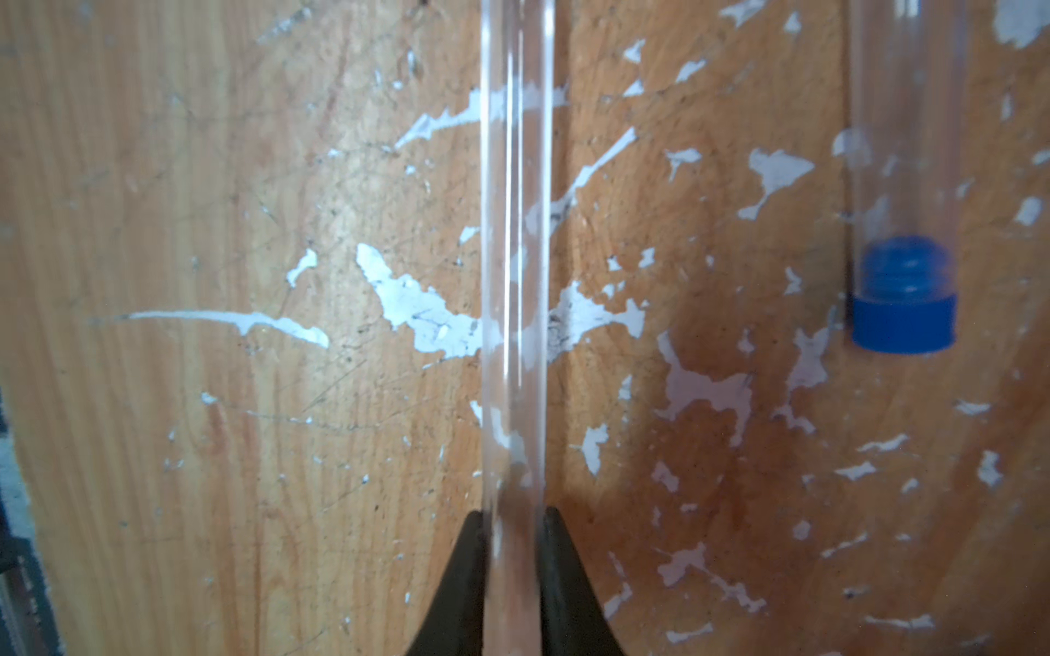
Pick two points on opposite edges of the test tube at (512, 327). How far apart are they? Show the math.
Physical size ≈ 1.6 cm
Edge pixels: (482, 327), (547, 328)
Size in the image = √((547 - 482)² + (328 - 327)²) = 65 px
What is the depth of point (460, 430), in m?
0.10
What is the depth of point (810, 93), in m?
0.08
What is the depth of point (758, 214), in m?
0.08
